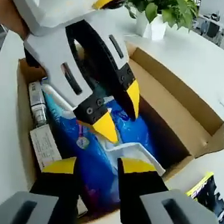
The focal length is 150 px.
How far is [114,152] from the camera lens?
147 mm

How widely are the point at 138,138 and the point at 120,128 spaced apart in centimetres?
2.6

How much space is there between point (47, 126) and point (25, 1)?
14.9 centimetres

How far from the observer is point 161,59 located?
456 mm

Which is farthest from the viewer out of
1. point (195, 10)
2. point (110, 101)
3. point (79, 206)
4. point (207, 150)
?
point (195, 10)

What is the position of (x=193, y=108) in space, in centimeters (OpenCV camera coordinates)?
(17.2, -0.2, 27.3)

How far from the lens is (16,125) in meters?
0.24

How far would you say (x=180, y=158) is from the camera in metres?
0.15

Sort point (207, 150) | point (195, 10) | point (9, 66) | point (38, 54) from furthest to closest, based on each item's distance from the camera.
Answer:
point (195, 10)
point (9, 66)
point (207, 150)
point (38, 54)

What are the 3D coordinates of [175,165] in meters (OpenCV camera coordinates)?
(0.071, 0.061, 0.145)

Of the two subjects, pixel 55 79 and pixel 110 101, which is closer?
pixel 55 79

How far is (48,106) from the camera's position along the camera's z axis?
0.24 meters

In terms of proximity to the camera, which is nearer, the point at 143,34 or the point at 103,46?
the point at 103,46

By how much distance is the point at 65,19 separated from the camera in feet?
0.22

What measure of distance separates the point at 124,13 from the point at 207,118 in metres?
1.04

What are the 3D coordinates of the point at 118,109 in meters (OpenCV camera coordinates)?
(0.008, -0.003, 0.179)

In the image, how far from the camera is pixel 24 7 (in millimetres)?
56

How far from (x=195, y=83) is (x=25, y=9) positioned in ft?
1.46

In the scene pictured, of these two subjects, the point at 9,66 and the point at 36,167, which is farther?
the point at 9,66

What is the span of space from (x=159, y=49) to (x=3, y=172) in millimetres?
601

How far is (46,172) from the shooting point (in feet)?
0.29

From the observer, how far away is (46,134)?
0.17 meters
